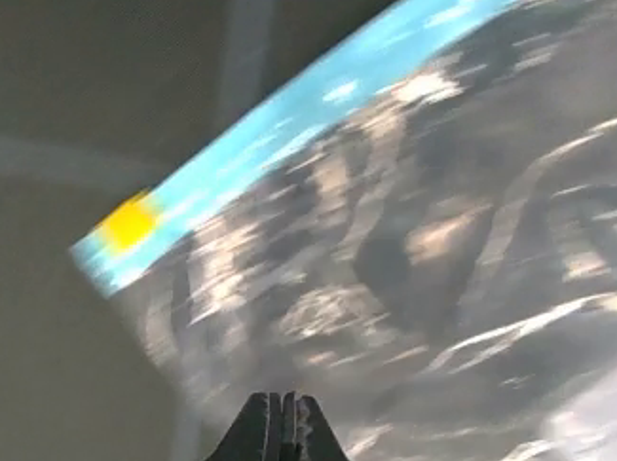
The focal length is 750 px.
**Question:** Need depth of the spot at pixel [29, 109] from the camera.
**Answer:** 19.4 centimeters

**Question:** depth of the spot at pixel [35, 317]
**Answer:** 20.2 centimeters

**Question:** Which sits in front relative to the camera, the spot at pixel [103, 450] or the spot at pixel [285, 441]?
**Answer:** The spot at pixel [285, 441]

**Question:** For the log: distance between the spot at pixel [103, 450] and the spot at pixel [74, 239]?
**Answer:** 6.1 centimeters

**Question:** Tell me the distance from the camera to the spot at pixel [74, 239].
**Answer:** 19.8 centimeters

